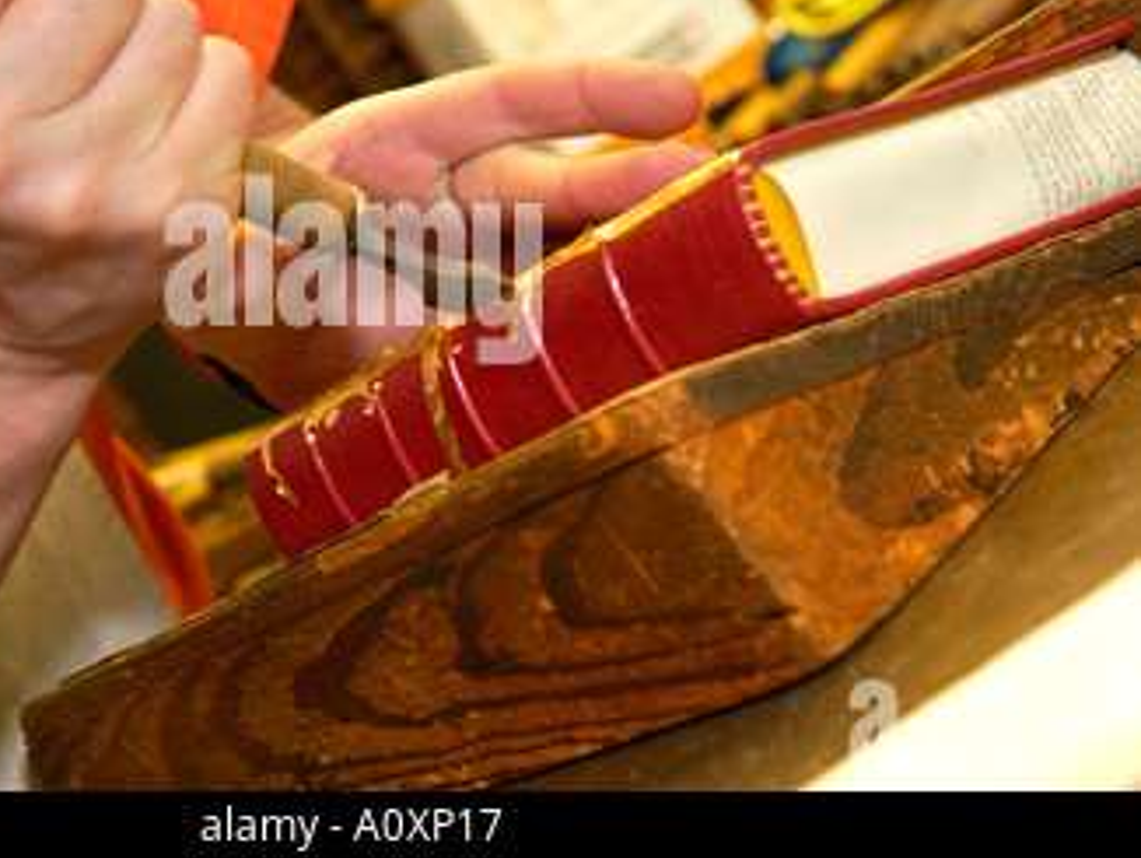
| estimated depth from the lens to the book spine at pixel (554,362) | 697 millimetres |
